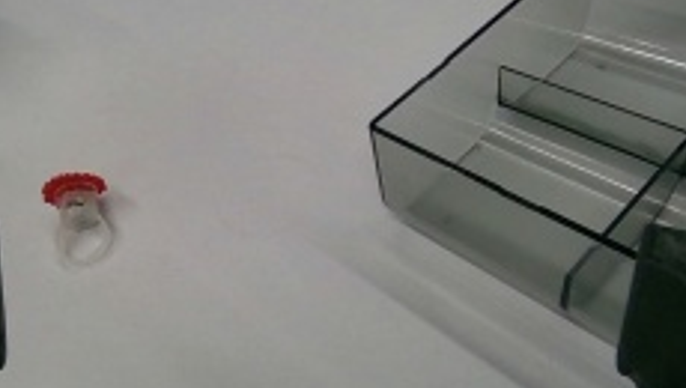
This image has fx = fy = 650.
estimated depth of point (52, 25) (millimeters) ... 346
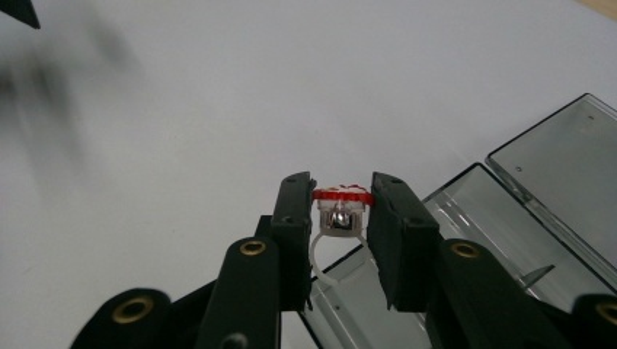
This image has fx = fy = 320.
estimated depth of point (448, 191) (millimeters) ... 205
